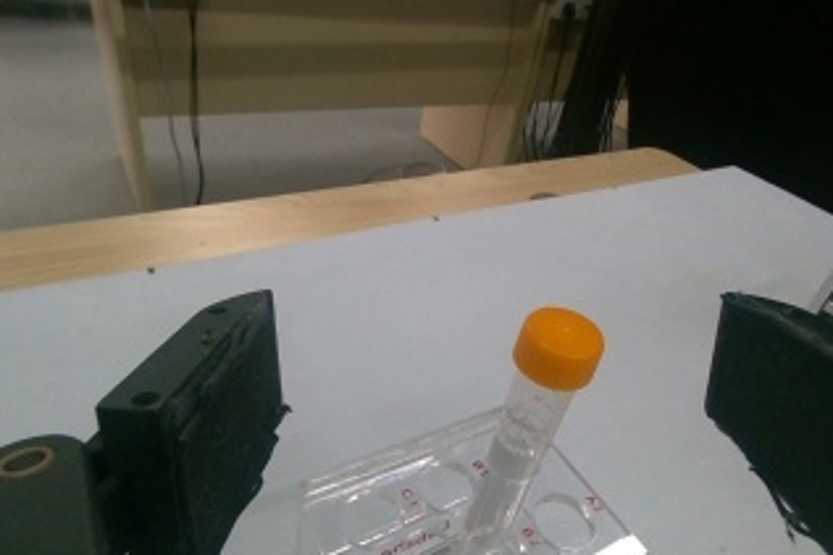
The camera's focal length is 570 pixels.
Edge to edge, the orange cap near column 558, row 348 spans 2 centimetres.
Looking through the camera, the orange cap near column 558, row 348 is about 14 centimetres away.
